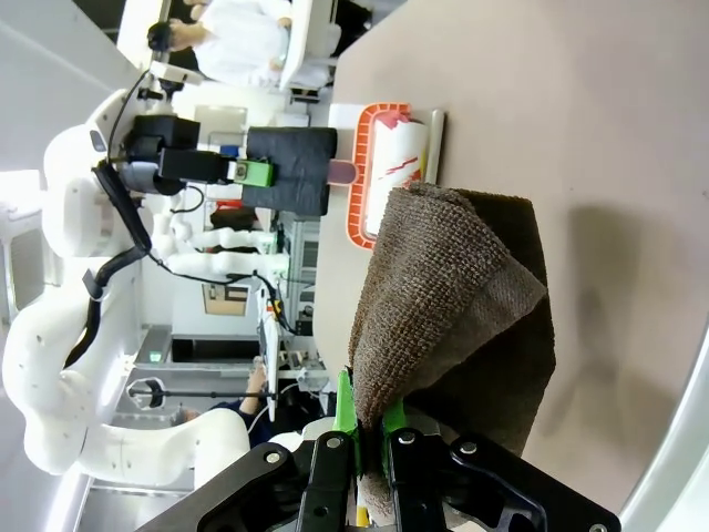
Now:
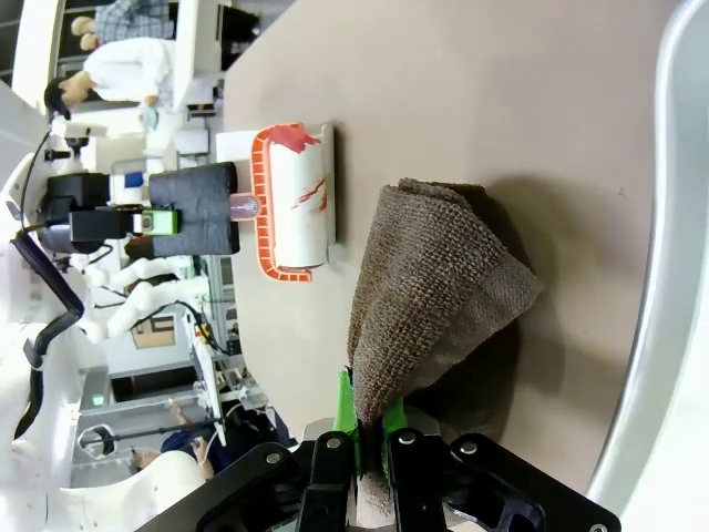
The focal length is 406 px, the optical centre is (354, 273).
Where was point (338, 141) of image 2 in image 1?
[446, 126]
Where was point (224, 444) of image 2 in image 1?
[272, 420]
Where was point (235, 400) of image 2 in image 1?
[292, 379]
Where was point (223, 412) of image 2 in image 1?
[278, 389]
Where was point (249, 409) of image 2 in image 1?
[304, 391]
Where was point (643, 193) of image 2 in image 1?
out of view
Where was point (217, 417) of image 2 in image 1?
[272, 392]
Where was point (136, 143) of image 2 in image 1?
[236, 117]
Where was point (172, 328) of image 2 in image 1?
[244, 300]
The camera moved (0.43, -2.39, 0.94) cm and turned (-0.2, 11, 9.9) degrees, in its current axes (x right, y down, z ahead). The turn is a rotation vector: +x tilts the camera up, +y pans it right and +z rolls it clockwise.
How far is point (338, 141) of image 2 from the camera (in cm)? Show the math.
In image 1: (446, 126)
Lens distortion: too large to triangulate
Estimated depth ≈ 34.2 cm
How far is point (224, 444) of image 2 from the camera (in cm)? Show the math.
In image 1: (272, 420)
Lens distortion: too large to triangulate
Estimated depth ≈ 213.6 cm
